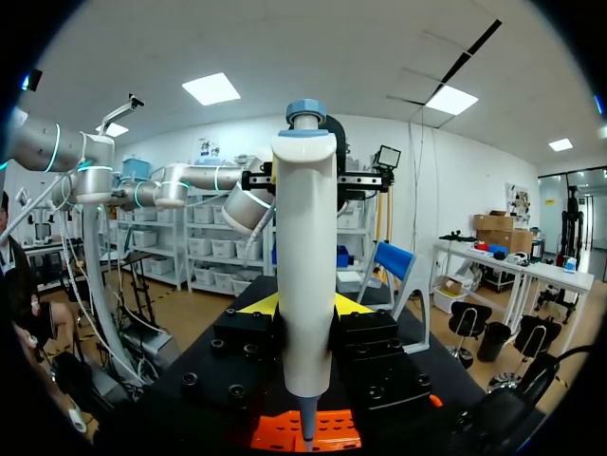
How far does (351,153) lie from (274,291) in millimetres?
2360

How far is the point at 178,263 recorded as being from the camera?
2.489m

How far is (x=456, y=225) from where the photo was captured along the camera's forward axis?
2642 millimetres

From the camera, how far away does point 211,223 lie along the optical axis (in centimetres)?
231.9

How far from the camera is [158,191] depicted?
2.118 ft

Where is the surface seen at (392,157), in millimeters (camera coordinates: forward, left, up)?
(1895, -886, 679)

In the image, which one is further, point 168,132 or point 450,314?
point 168,132

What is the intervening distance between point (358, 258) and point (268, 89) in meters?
2.529

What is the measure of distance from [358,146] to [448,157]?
1.607 meters

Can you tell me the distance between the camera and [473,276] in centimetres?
213.9

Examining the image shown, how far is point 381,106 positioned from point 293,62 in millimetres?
1404

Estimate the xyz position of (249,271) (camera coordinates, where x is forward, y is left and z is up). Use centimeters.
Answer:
(249.5, 75.7, -64.3)

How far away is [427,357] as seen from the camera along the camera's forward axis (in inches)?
13.91

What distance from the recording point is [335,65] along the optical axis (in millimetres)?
1582

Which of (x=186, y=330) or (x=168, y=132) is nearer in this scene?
(x=186, y=330)

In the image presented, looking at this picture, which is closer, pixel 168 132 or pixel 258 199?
pixel 258 199

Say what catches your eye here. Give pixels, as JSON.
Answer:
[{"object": "blue cap", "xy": [305, 108]}]

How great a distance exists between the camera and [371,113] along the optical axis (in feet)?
8.423
